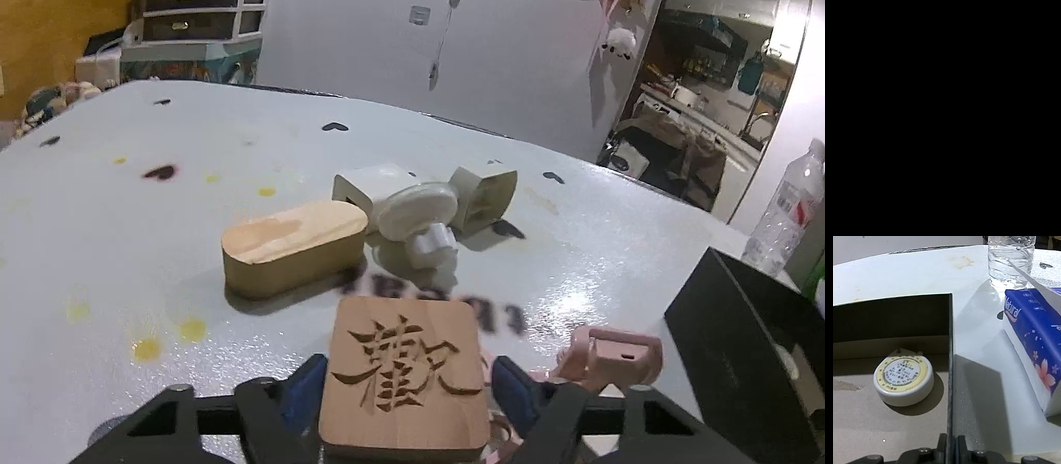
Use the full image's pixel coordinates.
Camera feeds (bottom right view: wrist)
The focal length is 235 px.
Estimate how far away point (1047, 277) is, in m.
0.331
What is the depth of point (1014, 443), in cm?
16.8
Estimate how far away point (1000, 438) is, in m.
0.172
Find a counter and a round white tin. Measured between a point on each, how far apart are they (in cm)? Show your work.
Counter: at (979, 385), depth ≈ 20.4 cm
Round white tin: at (903, 379), depth ≈ 18.7 cm
Offset in the image plane ≈ 6.4 cm
Depth offset = 20.4 - 18.7 = 1.7 cm
Distance = √(offset in the image plane² + depth offset²) = √(6.4² + 1.7²) = 6.6 cm
